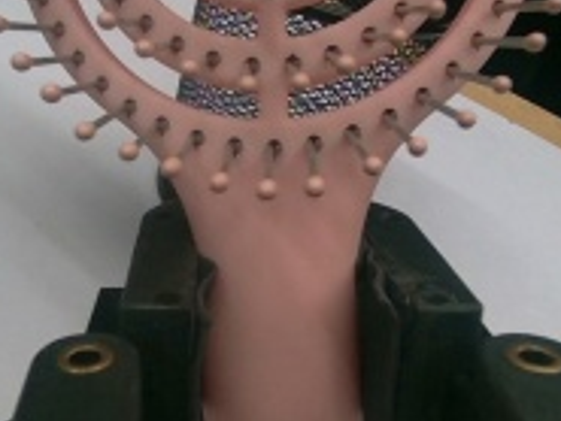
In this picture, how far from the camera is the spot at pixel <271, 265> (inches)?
around 3.4 inches
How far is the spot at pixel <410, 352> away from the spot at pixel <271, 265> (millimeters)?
around 21 millimeters
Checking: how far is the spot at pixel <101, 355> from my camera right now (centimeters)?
around 6.8 centimeters
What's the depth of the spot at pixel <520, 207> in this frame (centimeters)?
around 33.0 centimeters
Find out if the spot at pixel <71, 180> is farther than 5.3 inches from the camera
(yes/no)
yes
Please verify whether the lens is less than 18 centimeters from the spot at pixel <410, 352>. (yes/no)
yes
